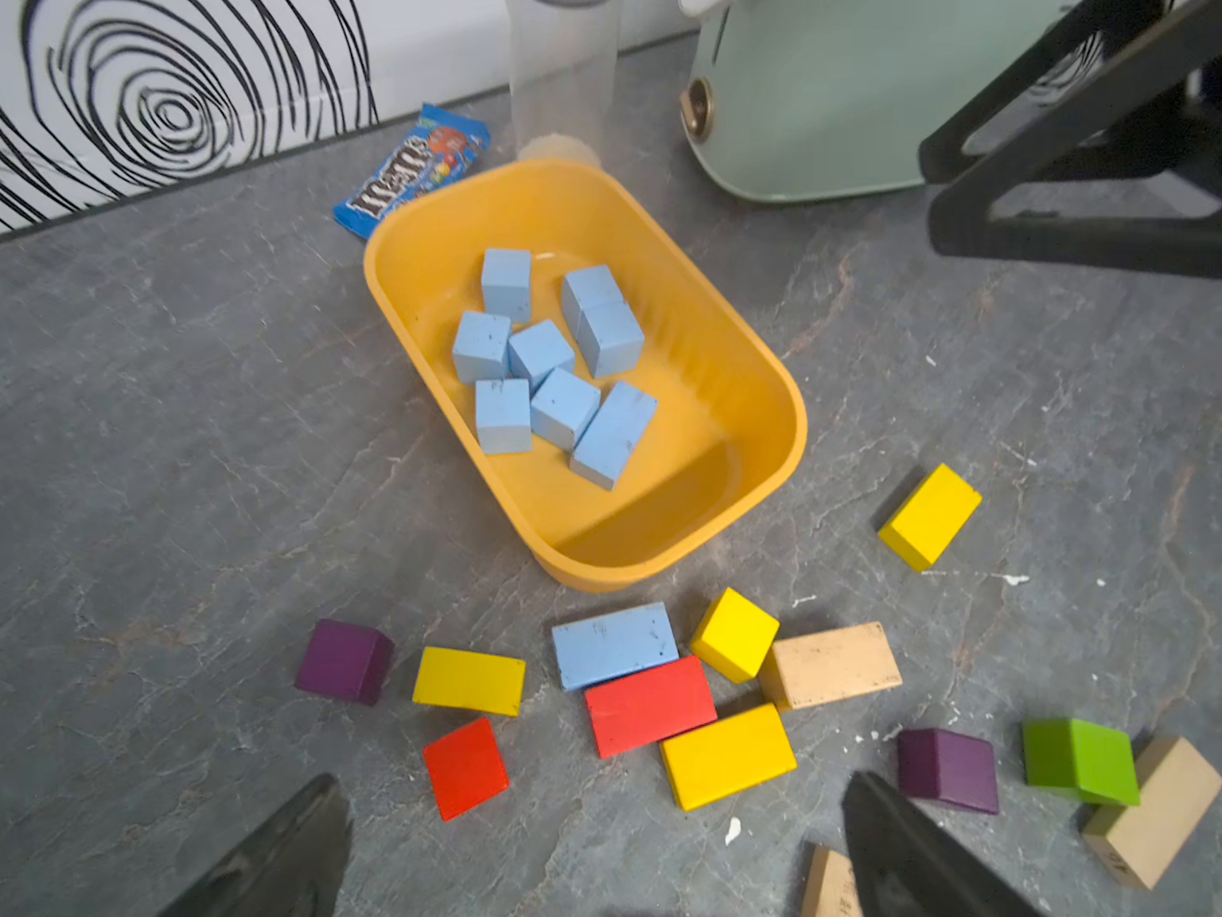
length the light-blue block located at <611, 645> please
Answer in cm.
6.0 centimetres
Which is further into the scene, the yellow tray located at <722, 446> or the light-blue block located at <611, 645>?
the yellow tray
depth from camera for the yellow block located at <733, 754>
Answer in cm.
25.3 centimetres
What's the physical length of the red block located at <654, 704>, in cm?
5.9 centimetres
Give me the longest visible dimension of the yellow block located at <733, 754>. Answer in cm.
6.0 centimetres
